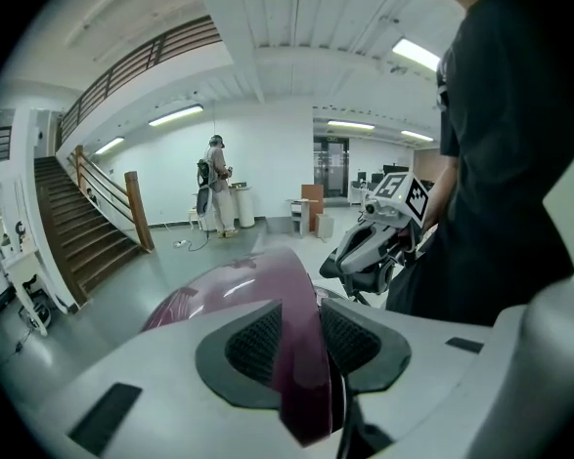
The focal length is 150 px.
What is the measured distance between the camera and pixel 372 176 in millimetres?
3588

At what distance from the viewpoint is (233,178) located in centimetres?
287.6

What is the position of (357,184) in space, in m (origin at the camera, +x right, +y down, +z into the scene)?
(2.350, -1.544, 4.506)

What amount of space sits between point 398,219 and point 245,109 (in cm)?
338.9

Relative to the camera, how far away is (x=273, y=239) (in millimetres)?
2734

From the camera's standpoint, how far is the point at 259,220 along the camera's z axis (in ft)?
10.363

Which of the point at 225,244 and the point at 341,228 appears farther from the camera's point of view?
the point at 341,228

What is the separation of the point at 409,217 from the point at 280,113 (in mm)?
3233

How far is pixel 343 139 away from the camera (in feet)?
14.478

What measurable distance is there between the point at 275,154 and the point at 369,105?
8.301ft

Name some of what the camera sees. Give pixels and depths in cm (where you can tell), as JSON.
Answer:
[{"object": "staircase", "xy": [85, 240]}, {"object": "person", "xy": [216, 184], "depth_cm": 207.8}]

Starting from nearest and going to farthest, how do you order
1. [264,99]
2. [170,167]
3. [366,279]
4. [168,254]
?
[366,279] → [168,254] → [264,99] → [170,167]

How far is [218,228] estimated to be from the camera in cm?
237.3

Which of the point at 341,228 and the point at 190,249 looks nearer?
the point at 190,249

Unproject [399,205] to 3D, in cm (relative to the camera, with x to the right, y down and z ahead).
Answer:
(16.8, -3.6, 18.4)

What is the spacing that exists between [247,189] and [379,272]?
7.951 feet

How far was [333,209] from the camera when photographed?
4.523 meters

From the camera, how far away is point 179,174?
278.4 cm
